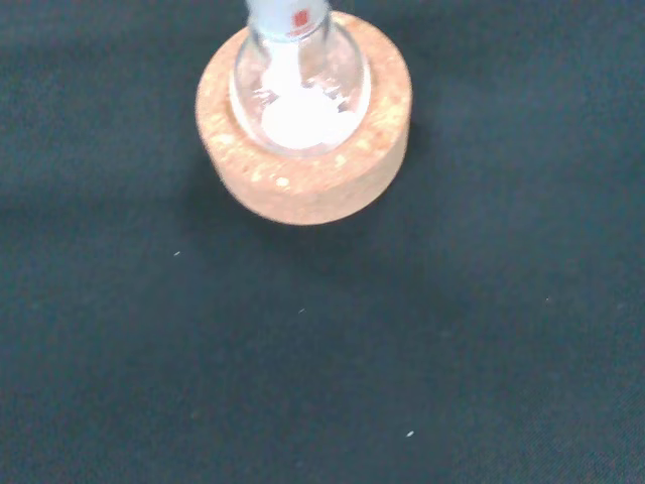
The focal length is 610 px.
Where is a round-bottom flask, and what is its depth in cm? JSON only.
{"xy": [300, 83], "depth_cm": 20.2}
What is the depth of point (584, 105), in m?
0.248
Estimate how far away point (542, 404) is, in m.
0.206
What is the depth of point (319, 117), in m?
0.209
